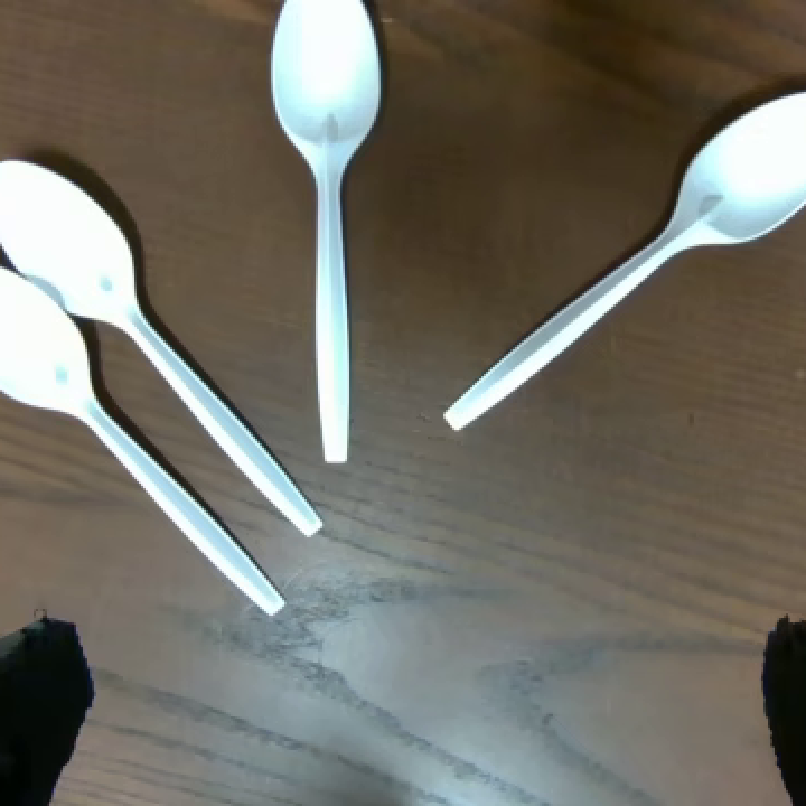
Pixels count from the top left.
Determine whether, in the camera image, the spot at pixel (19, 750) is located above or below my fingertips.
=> Below.
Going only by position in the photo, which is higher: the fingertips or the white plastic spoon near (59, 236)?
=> The white plastic spoon near (59, 236).
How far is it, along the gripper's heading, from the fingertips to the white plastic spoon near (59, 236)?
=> Roughly 7.2 inches.
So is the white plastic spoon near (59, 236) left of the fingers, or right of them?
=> Left!
